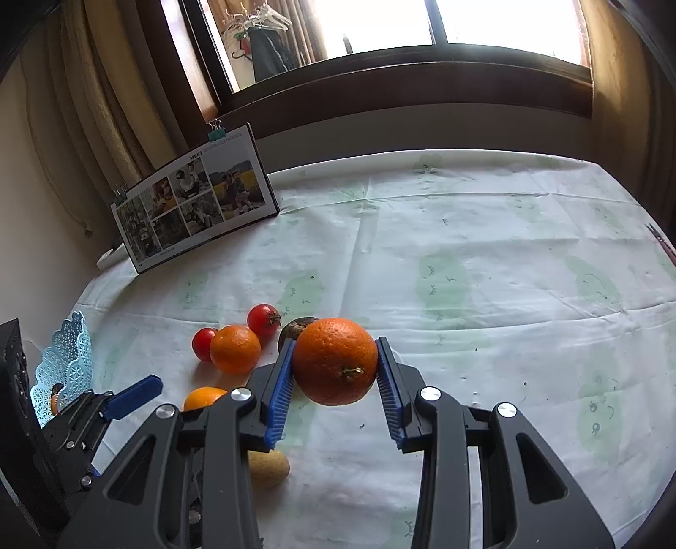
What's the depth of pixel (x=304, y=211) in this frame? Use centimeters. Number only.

33.8

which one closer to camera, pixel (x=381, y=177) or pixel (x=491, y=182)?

pixel (x=491, y=182)

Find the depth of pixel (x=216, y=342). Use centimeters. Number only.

17.4

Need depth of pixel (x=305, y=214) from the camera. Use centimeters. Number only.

33.0

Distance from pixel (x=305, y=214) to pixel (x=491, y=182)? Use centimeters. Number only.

25.4

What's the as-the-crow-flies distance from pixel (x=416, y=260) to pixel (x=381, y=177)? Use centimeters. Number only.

18.5

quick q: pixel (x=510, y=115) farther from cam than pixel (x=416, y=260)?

Yes

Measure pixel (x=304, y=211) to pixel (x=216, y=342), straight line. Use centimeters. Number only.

21.9

